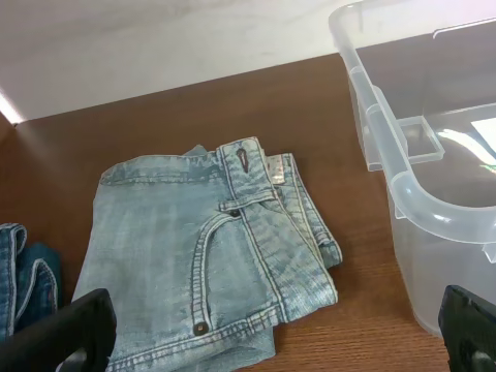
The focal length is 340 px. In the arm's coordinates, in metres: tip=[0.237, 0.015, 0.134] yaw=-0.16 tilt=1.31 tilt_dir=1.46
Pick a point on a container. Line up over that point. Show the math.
Container: at (479, 76)
Going straight down, the gripper lands: below the picture
Offset right in the picture ≈ 0.193 m
Offset up in the picture ≈ 0.286 m
Picture right, in the arm's axes = (cos(yaw), sin(yaw)) = (cos(-0.16), sin(-0.16)) = (0.987, -0.159)
Picture up, in the arm's axes = (-sin(yaw), cos(yaw)) = (0.159, 0.987)
Move = offset right × picture right + offset up × picture up = 0.193 × (0.987, -0.159) + 0.286 × (0.159, 0.987) = (0.236, 0.252) m
Target = tip + move = (0.237, 0.015) + (0.236, 0.252) = (0.473, 0.267) m
Length of the move = √(0.236² + 0.252²) = 0.345 m
Lined up before moving (within 0.02 m)? 0.345 ≥ 0.02, so no
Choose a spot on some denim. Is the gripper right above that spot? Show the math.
Denim: at (204, 259)
Going straight down, the gripper lands: below the picture
Offset right in the picture ≈ -0.086 m
Offset up in the picture ≈ 0.113 m
Picture right, in the arm's axes = (cos(yaw), sin(yaw)) = (cos(-0.16), sin(-0.16)) = (0.987, -0.159)
Picture up, in the arm's axes = (-sin(yaw), cos(yaw)) = (0.159, 0.987)
Move = offset right × picture right + offset up × picture up = -0.086 × (0.987, -0.159) + 0.113 × (0.159, 0.987) = (-0.067, 0.125) m
Target = tip + move = (0.237, 0.015) + (-0.067, 0.125) = (0.170, 0.140) m
Length of the move = √((-0.067)² + 0.125²) = 0.142 m
Lined up (within 0.02 m)? 0.142 ≥ 0.02, so no
